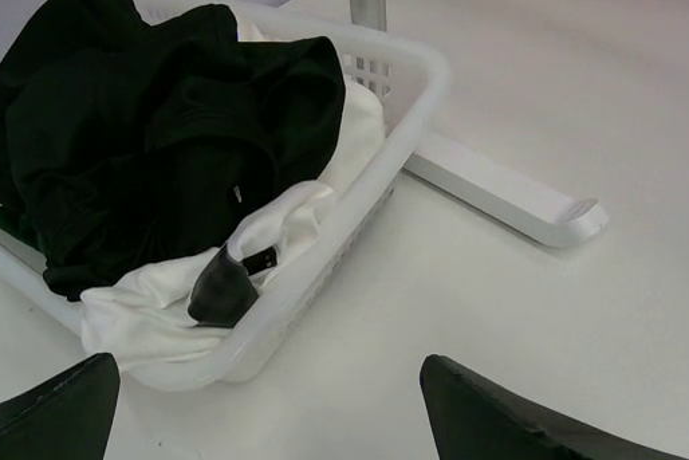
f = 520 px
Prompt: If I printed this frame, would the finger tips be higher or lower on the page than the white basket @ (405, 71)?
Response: In the frame, the finger tips appear lower than the white basket @ (405, 71).

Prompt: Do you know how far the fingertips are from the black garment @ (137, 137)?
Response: Around 178 mm to the black garment @ (137, 137).

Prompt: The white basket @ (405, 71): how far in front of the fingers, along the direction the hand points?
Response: About 243 mm.

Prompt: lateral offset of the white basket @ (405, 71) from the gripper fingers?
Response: 79 mm right, more or less.

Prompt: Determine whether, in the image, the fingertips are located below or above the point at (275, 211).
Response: The fingertips appear below the point at (275, 211) in the image.

